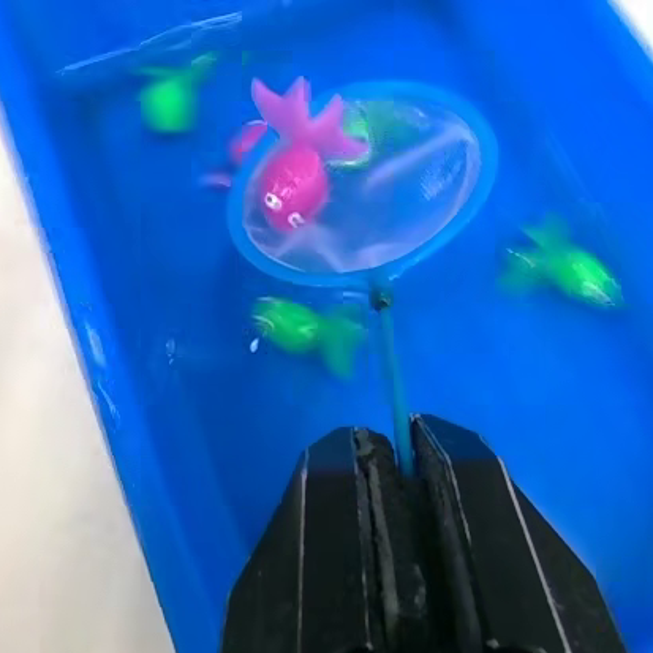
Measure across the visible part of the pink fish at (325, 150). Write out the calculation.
Real size ≈ 2.8 cm
Opposite edges: (276, 154), (367, 147)
Apparent size = sqrt((367 - 276)^2 + (154 - 147)^2) = 91 px
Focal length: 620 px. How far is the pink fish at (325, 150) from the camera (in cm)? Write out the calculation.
Depth = focal length * real size / apparent size = 620 * 2.8 / 91 = 19.1 cm
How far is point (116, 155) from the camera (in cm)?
23.6
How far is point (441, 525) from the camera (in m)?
0.068
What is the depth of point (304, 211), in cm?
18.0
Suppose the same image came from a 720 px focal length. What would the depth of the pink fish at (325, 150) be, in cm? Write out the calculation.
Depth = focal length * real size / apparent size = 720 * 2.8 / 91 = 22.2 cm
